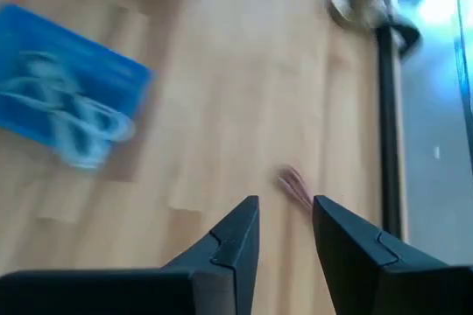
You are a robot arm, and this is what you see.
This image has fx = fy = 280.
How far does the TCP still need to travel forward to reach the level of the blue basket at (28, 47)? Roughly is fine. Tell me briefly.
The axial distance from the jaws to the blue basket at (28, 47) is 23 cm.

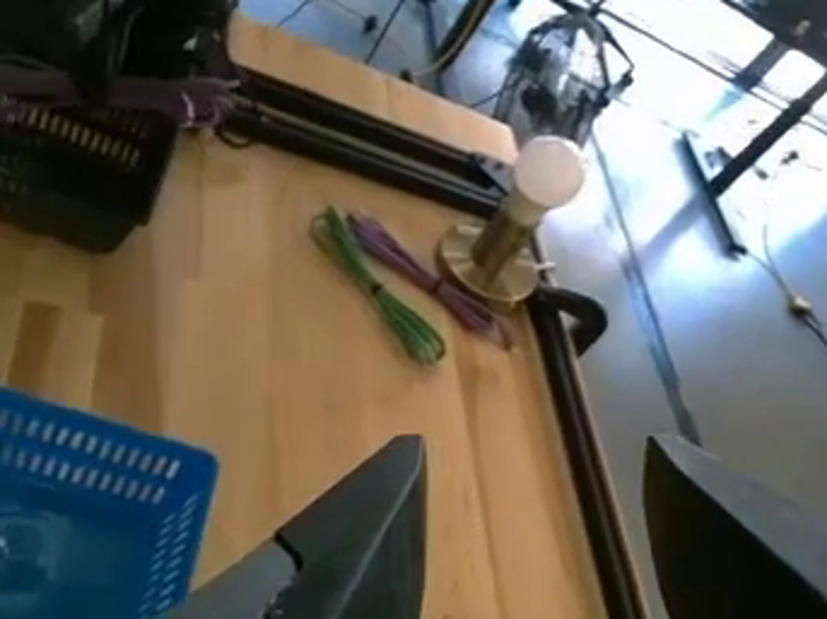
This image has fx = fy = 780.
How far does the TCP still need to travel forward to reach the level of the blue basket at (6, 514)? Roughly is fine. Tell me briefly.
The axial distance from the jaws to the blue basket at (6, 514) is 24 cm.

